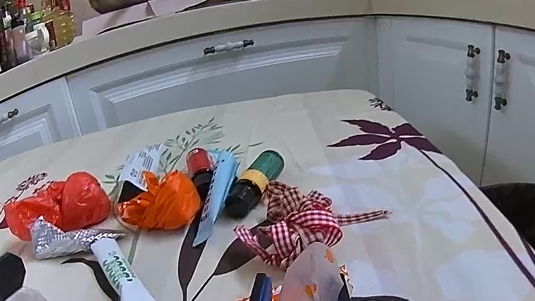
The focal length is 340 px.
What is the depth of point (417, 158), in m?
0.296
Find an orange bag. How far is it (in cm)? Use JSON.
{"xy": [171, 201], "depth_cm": 22.4}
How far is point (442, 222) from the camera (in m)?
0.214
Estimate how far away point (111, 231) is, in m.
0.232
